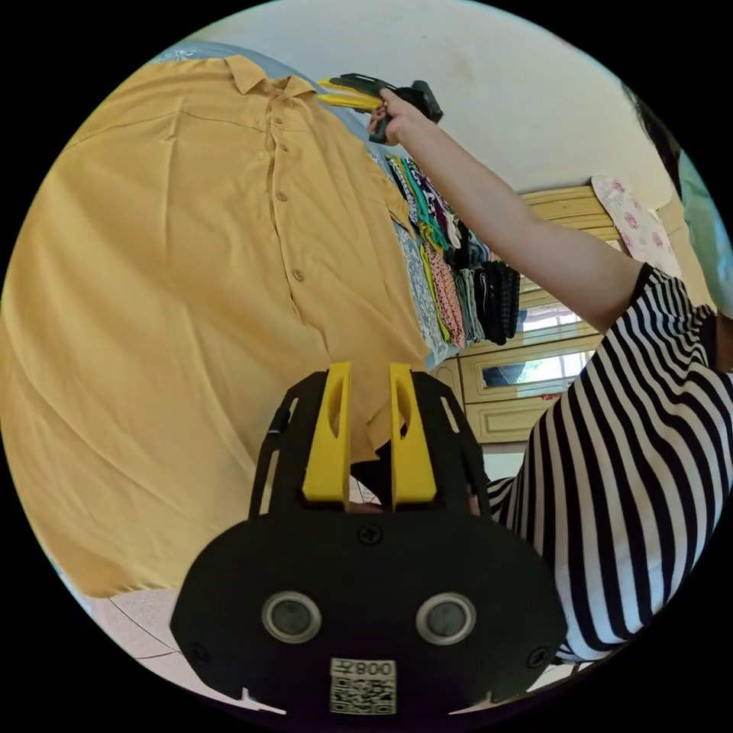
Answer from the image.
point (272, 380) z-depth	17 cm
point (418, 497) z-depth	6 cm
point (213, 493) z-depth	11 cm
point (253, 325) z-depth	17 cm
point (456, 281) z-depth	110 cm
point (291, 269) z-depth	22 cm
